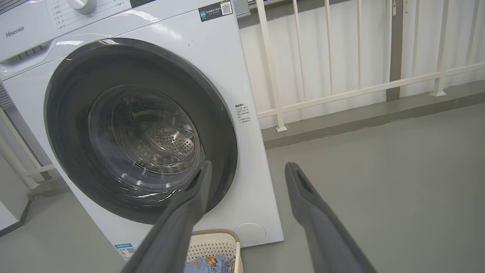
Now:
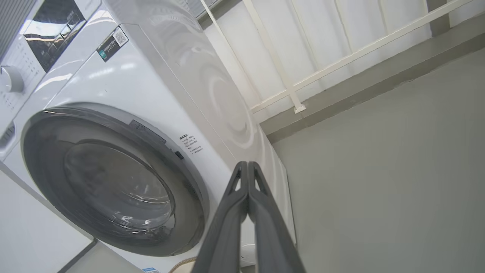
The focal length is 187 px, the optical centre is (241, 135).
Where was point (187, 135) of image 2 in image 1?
[242, 105]
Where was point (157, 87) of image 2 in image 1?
[238, 57]
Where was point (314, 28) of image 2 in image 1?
[309, 67]
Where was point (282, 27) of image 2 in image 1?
[285, 58]
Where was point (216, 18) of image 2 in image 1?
hidden
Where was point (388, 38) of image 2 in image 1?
[358, 92]
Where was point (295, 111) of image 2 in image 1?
[278, 130]
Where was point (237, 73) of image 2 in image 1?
hidden
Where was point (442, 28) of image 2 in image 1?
[393, 97]
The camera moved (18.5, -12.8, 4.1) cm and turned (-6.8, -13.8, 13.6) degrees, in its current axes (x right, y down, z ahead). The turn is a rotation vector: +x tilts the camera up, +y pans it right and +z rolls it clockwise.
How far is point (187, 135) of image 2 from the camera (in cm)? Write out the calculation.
Match in image 1: (242, 105)
Lens distortion: small
With the camera's turn undone = (242, 105) rotated by (6.8, 13.8, -13.6) degrees = (278, 76)
Parallax in x = 278 - 187 = 91 px
Pixels from centre = 278 - 241 = 37 px
Depth = (focal length * move right - pixels from centre * move ahead) / parallax = (187 * 18.5 - 37 * 4.1) / 91 = (3459.5 - 151.7) / 91 = 3307.8 / 91 = 36.3 cm
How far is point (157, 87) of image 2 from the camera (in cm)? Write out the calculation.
Match in image 1: (238, 57)
Lens distortion: small
With the camera's turn undone = (238, 57) rotated by (6.8, 13.8, -13.6) degrees = (262, 26)
Parallax in x = 262 - 157 = 105 px
Pixels from centre = 262 - 241 = 21 px
Depth = (focal length * move right - pixels from centre * move ahead) / parallax = (187 * 18.5 - 21 * 4.1) / 105 = (3459.5 - 86.1) / 105 = 3373.4 / 105 = 32.1 cm
